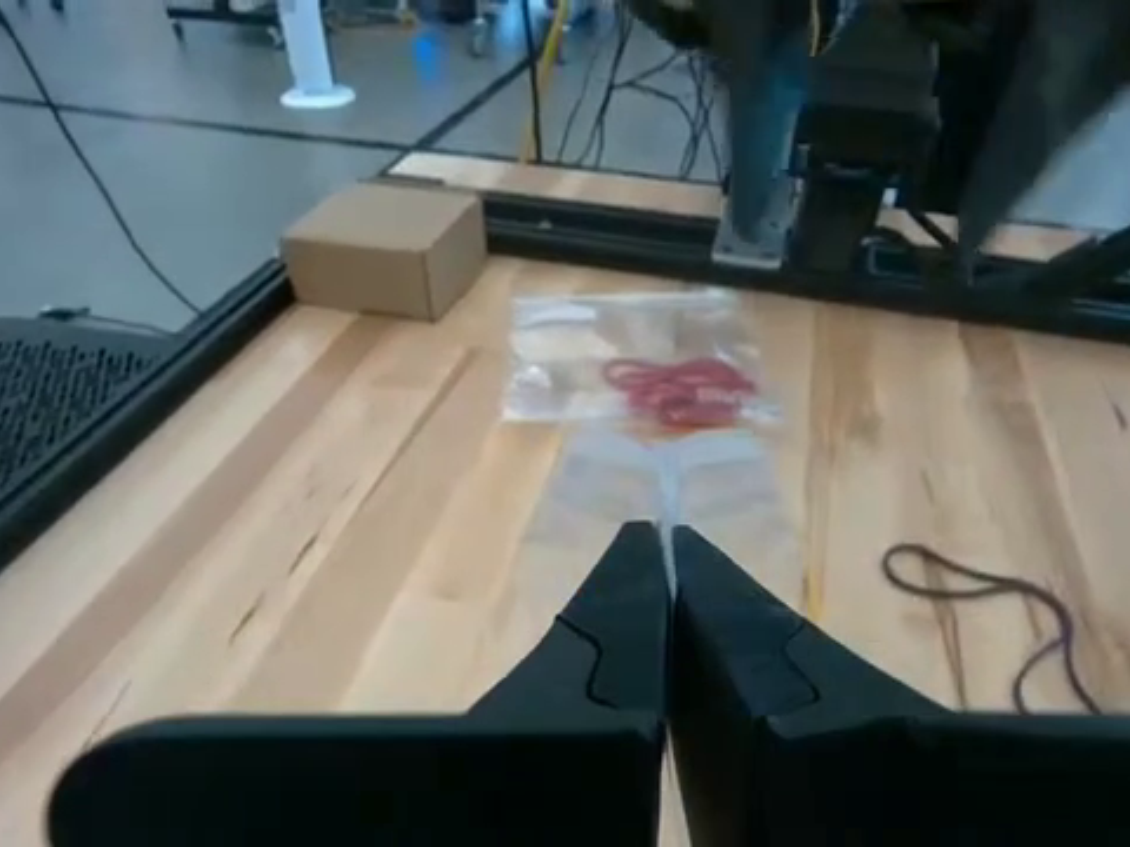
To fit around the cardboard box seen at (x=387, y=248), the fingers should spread 0.14 m.
